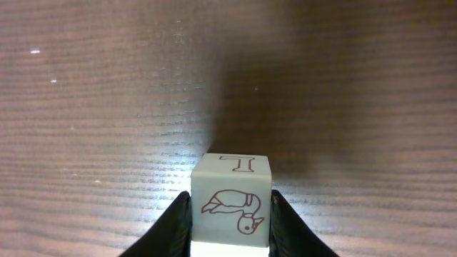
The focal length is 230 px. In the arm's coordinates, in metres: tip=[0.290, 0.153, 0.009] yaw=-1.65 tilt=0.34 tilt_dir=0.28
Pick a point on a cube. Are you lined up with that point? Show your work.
Cube: pixel (230, 190)
Spot straight below the gripper: (225, 212)
Error right in the picture ≈ 0.003 m
Error up in the picture ≈ 0.012 m
Picture right, in the arm's axes = (cos(yaw), sin(yaw)) = (cos(-1.65), sin(-1.65)) = (-0.079, -0.997)
Picture up, in the arm's axes = (-sin(yaw), cos(yaw)) = (0.997, -0.079)
Move = error right · picture right + error up · picture up = 0.003 · (-0.079, -0.997) + 0.012 · (0.997, -0.079) = (0.012, -0.004) m
Goal = tip + move = (0.290, 0.153) + (0.012, -0.004) = (0.302, 0.149) m
Length of the move = √(0.012² + (-0.004)²) = 0.013 m
Lined up (within 0.02 m)? 0.013 < 0.02, so yes
